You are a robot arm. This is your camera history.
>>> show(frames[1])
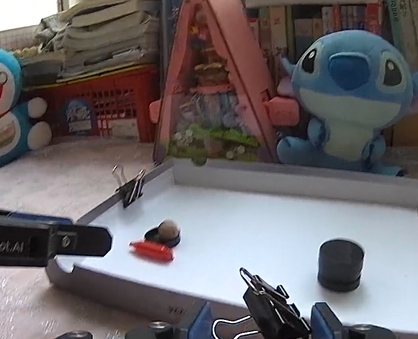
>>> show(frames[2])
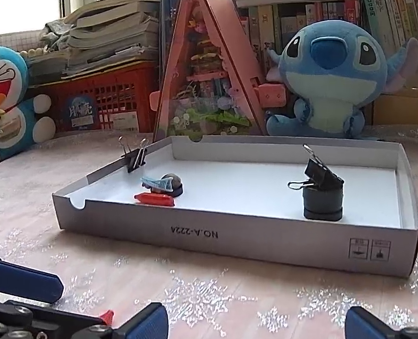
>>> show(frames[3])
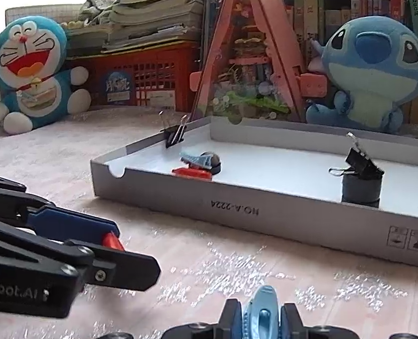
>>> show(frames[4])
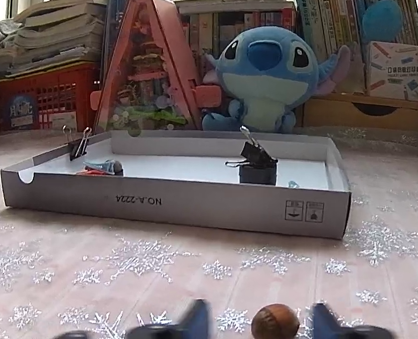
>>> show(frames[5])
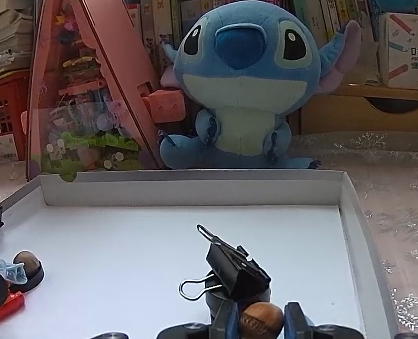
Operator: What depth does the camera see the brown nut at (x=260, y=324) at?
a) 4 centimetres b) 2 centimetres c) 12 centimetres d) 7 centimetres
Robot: c
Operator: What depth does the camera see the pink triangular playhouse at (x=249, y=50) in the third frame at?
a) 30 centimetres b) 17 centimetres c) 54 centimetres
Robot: c
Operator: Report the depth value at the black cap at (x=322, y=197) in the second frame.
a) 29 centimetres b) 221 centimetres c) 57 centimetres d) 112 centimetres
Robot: a
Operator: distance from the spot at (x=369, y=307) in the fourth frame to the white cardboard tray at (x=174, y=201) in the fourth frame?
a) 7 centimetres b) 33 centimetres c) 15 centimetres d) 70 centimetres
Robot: c
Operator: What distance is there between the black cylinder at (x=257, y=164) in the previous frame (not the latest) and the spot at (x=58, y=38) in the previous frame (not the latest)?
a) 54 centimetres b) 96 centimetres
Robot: a
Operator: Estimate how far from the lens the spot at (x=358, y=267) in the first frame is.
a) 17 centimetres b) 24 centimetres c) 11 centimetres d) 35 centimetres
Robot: b
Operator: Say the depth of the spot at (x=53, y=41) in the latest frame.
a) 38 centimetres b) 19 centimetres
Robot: a
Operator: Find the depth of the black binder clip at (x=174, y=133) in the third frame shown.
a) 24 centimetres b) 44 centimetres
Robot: b
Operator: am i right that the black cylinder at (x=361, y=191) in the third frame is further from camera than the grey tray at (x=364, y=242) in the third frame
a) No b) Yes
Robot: b
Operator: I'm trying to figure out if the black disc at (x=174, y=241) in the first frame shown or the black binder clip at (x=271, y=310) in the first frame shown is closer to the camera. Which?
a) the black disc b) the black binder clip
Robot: b
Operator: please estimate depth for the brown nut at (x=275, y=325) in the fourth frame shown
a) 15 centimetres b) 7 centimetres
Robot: a
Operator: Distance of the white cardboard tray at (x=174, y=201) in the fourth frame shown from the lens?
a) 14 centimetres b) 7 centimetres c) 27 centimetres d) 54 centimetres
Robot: c
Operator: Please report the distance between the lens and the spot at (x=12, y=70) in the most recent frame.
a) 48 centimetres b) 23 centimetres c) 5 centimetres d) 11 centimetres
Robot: a
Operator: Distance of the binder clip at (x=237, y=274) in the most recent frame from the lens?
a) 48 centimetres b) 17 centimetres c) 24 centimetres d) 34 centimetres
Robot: b
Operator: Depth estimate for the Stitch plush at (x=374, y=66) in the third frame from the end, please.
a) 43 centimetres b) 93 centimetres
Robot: a
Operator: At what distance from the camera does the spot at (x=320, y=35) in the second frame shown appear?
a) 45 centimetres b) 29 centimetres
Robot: a
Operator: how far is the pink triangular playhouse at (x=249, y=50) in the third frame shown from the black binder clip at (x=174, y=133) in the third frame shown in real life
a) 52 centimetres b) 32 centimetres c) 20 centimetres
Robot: c
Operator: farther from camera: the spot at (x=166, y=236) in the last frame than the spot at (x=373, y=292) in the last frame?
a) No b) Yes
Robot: b
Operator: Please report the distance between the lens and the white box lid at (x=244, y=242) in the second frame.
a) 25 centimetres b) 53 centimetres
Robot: a
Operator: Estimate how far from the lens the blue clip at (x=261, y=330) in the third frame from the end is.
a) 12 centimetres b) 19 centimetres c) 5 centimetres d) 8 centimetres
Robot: a
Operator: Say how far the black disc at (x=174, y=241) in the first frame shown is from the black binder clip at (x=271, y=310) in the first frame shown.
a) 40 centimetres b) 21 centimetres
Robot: b
